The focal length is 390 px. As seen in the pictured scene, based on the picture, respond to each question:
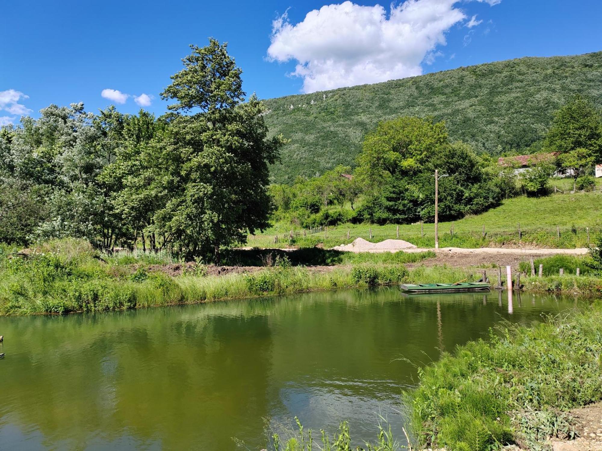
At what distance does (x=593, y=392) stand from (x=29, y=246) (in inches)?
1189

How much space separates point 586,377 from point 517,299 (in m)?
13.8

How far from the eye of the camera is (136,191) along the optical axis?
83.9 ft

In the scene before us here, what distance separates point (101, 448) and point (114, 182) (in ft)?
76.6

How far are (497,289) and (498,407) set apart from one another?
57.6 feet

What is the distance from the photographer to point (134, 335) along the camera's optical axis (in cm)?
1397

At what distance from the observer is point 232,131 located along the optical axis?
2375 centimetres

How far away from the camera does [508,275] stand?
20828mm

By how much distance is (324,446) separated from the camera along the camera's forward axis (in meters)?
6.11

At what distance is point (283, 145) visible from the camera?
27344 mm

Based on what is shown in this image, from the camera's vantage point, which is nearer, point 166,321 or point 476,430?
point 476,430

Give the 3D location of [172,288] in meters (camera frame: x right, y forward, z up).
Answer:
(-6.25, 18.98, -3.08)

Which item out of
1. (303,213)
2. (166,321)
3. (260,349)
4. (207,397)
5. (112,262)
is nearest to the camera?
(207,397)

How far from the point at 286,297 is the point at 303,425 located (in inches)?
525

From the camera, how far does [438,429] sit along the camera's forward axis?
21.1 feet

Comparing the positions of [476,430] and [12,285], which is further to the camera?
[12,285]

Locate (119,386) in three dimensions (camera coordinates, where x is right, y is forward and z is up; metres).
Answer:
(-4.42, 9.50, -3.93)

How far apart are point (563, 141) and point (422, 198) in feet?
84.7

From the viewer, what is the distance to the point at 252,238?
4719cm

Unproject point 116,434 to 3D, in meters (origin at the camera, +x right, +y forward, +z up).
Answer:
(-3.46, 7.32, -3.92)

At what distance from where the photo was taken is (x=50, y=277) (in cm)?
1780

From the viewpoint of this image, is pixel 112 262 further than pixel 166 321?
Yes

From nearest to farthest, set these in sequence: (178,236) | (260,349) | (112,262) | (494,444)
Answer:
(494,444) < (260,349) < (112,262) < (178,236)
